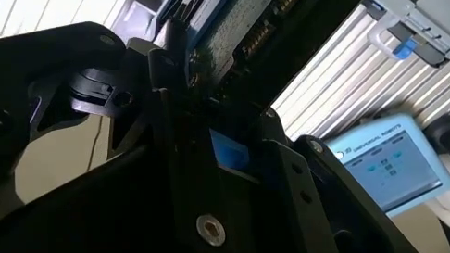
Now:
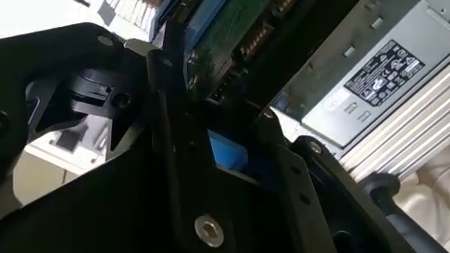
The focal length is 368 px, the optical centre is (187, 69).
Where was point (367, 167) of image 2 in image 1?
[438, 107]
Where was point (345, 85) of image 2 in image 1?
out of view
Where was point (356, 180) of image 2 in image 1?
[425, 123]
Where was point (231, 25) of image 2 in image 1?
moved
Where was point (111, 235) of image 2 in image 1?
on the gripper
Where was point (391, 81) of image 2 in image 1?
out of view
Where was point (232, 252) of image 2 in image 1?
on the gripper
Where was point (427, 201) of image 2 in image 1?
out of view
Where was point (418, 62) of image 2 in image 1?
out of view
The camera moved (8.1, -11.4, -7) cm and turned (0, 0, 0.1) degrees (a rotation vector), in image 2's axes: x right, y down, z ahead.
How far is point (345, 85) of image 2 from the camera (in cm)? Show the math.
Match in image 1: out of view, so can't triangulate
Depth by eye ≈ 37.3 cm
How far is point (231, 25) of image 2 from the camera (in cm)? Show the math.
Match in image 1: it moved, so can't triangulate
Depth by eye ≈ 12.1 cm
